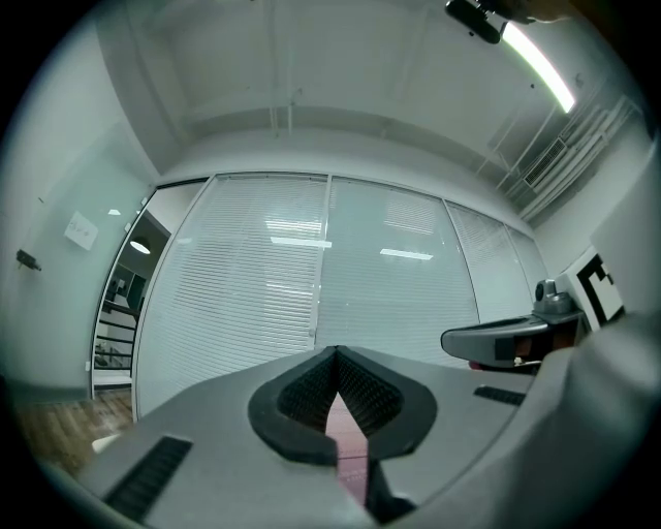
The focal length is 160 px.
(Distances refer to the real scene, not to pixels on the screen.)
The straight-line distance between the spot at (x=338, y=336) and the spot at (x=246, y=191) is 1.18 meters.
Along the camera's viewing axis, the spot at (x=246, y=191) is 1.03 meters out.
Behind the spot at (x=338, y=336), at a greater camera distance, sits the spot at (x=336, y=130), by 0.84 meters.
The spot at (x=235, y=292) has a depth from the camera of 0.73 meters.
